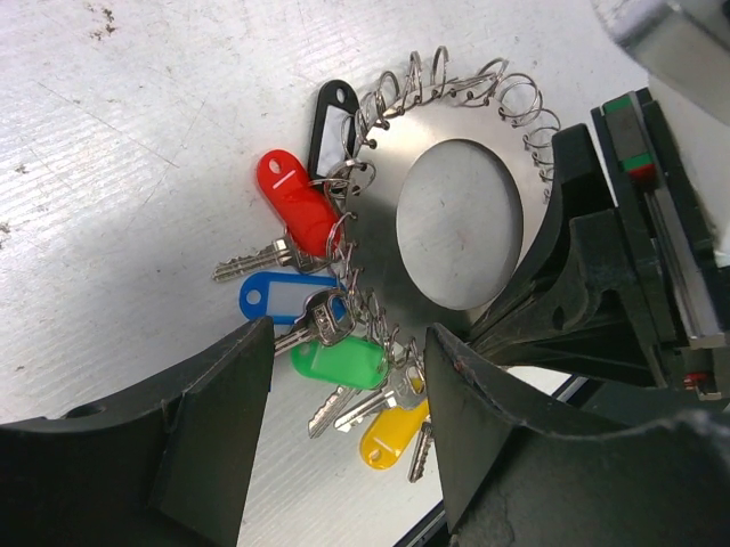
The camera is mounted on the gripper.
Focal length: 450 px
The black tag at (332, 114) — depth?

193 mm.

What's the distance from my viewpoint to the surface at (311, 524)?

Around 209 mm.

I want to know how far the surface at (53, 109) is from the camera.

That's 145 mm.

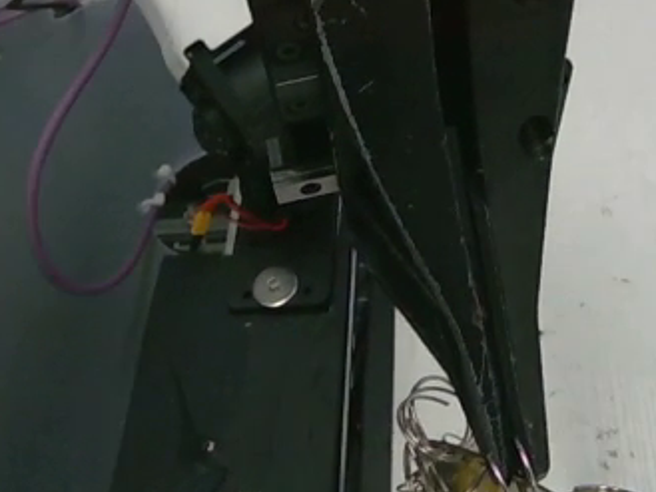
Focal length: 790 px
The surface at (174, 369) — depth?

479 mm.

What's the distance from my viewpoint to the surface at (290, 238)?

Around 504 mm.

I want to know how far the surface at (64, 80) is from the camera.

That's 649 mm.

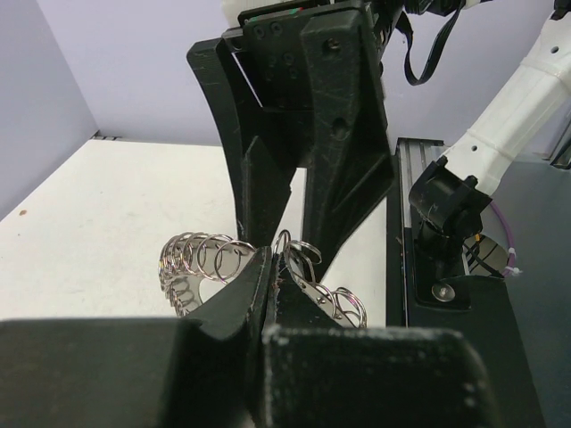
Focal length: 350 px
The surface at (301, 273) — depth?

165 mm.

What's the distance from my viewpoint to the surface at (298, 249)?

Around 169 mm.

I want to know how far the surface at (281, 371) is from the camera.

That's 31 mm.

